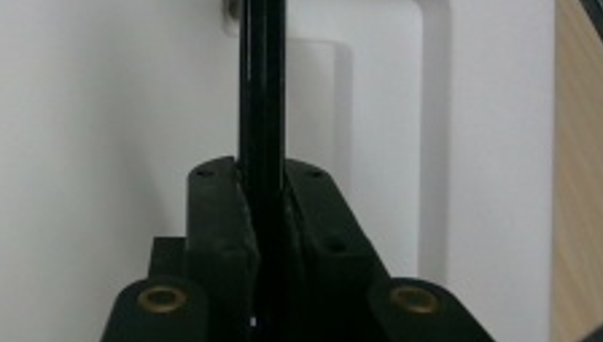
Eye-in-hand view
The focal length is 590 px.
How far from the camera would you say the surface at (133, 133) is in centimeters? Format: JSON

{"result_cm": 14.3}

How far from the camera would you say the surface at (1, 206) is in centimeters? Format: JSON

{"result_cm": 12.6}

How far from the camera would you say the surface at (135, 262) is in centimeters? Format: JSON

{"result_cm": 14.3}

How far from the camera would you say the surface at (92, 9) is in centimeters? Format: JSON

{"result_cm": 13.6}

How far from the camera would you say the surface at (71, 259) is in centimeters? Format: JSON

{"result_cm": 13.5}

